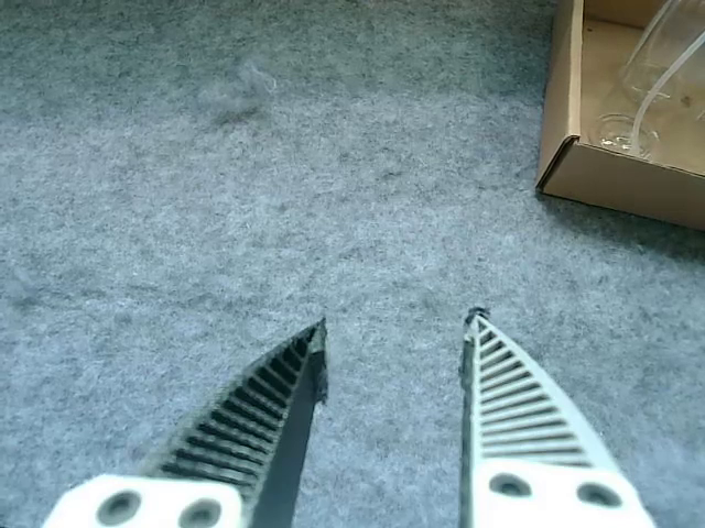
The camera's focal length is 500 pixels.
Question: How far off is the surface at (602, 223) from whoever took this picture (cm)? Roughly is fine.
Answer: 25cm

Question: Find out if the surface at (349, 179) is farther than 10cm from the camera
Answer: Yep

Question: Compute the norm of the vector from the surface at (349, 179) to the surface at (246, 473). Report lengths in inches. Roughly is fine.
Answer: 8in

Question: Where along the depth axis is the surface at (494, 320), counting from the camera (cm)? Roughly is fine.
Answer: 22cm

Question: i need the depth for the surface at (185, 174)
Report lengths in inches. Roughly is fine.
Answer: 10in

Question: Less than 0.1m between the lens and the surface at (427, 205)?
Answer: Nope

